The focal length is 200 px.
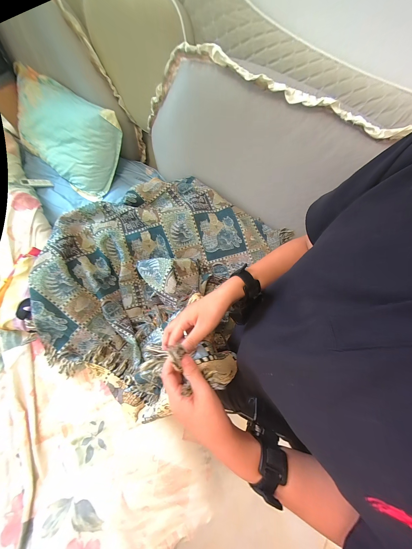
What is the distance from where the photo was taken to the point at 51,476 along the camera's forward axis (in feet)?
1.825

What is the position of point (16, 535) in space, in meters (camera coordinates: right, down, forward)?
(-0.500, 0.687, 0.529)

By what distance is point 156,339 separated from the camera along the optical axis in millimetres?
666

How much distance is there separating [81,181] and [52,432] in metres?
0.991

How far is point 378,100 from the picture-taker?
557 mm

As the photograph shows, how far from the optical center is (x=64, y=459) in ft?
1.887

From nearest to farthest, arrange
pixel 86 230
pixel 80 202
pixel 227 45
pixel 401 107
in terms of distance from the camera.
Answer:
1. pixel 401 107
2. pixel 227 45
3. pixel 86 230
4. pixel 80 202

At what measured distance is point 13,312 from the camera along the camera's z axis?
2.111ft

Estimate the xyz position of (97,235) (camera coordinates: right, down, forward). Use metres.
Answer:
(-0.412, -0.149, 0.762)

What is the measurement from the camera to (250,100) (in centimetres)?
55.0

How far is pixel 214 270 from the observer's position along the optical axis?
79.2cm

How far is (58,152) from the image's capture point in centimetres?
91.8

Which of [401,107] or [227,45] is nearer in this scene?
[401,107]

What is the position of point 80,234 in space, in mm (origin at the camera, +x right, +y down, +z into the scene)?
(-495, -158, 793)

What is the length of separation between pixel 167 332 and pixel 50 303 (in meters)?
0.504

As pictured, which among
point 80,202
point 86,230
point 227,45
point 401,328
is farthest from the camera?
point 80,202

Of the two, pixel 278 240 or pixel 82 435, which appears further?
pixel 278 240

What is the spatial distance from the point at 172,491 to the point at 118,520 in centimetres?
14.2

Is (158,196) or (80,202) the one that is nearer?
(158,196)

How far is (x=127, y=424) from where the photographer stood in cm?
60.5

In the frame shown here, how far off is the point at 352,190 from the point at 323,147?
1.248 feet

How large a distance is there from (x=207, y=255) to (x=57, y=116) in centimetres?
88.4

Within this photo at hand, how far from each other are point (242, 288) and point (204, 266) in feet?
1.509
